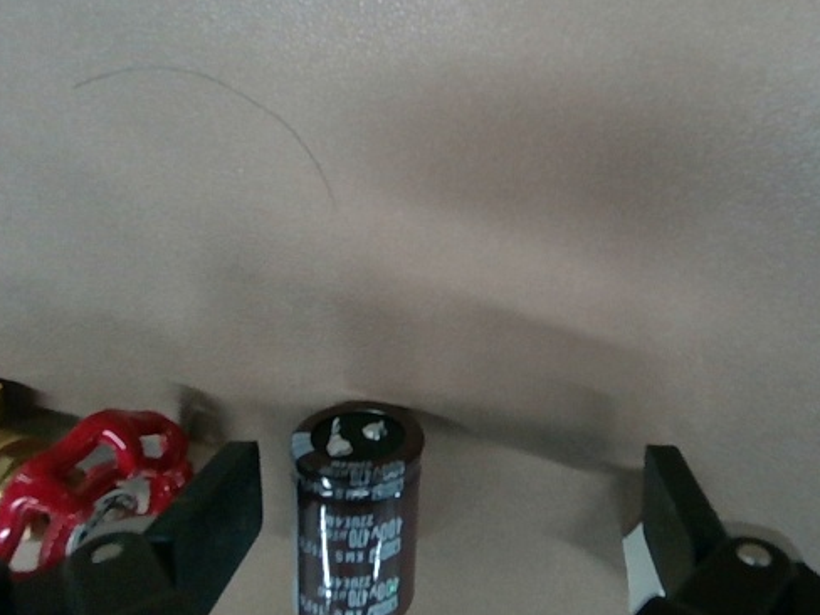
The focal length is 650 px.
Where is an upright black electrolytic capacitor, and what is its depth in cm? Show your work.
Position in the image: (357, 521)
Edges: (298, 515), (417, 515)
Size in pixels = 417 − 298 = 119 px
Actual size ≈ 2.6 cm
Depth = focal length × actual size ÷ size in pixels = 650 × 2.6 ÷ 119 = 14.2 cm
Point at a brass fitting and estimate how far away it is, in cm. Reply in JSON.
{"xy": [93, 471], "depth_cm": 13.7}
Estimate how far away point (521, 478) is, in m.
0.166
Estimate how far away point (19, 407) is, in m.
0.171
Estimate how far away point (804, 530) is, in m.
0.164
